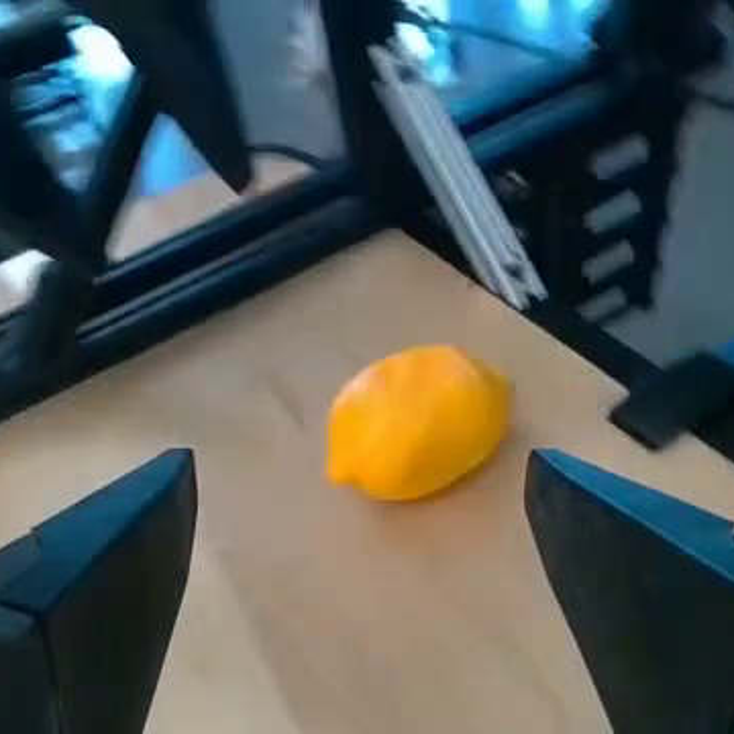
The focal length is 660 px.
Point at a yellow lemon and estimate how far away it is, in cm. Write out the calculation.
Position in the image: (418, 410)
Opposite edges: (329, 423), (508, 423)
Apparent size = 508 - 329 = 179 px
Actual size ≈ 7.0 cm
Distance from the camera = focal length * actual size / apparent size = 660 * 7.0 / 179 = 25.8 cm
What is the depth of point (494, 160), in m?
0.417
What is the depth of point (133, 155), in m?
0.310
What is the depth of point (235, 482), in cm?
29.2
